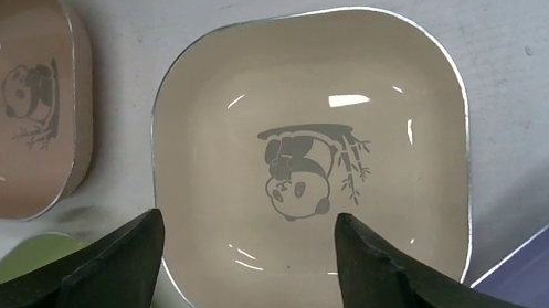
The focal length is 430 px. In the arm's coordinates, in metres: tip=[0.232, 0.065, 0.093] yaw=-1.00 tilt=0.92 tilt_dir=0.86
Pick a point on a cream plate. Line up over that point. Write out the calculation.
Cream plate: pixel (311, 181)
Going straight down, the gripper lands at: (309, 204)
Offset right in the picture ≈ 0.001 m
Offset up in the picture ≈ 0.012 m
Picture right, in the arm's axes = (cos(yaw), sin(yaw)) = (cos(-1.00), sin(-1.00)) = (0.540, -0.841)
Picture up, in the arm's axes = (-sin(yaw), cos(yaw)) = (0.841, 0.540)
Move = offset right × picture right + offset up × picture up = 0.001 × (0.540, -0.841) + 0.012 × (0.841, 0.540) = (0.011, 0.006) m
New position = tip + move = (0.232, 0.065) + (0.011, 0.006) = (0.243, 0.071) m
Length of the move = √(0.011² + 0.006²) = 0.013 m
Lined up before the move (within 0.02 m)? 0.013 < 0.02, so yes
